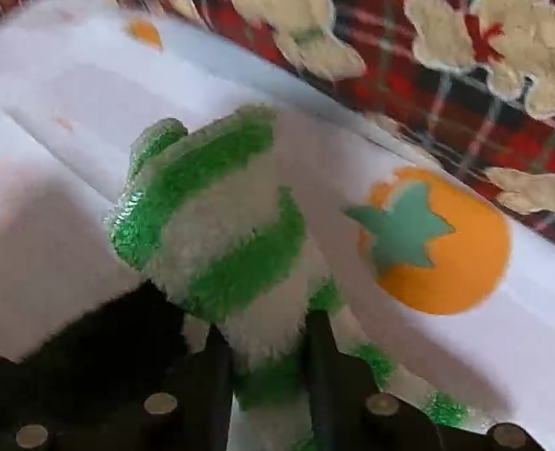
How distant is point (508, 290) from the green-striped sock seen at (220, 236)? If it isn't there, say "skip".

18.6cm

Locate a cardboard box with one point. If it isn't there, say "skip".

skip

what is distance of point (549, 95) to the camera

14.4cm

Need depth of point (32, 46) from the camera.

32.7cm

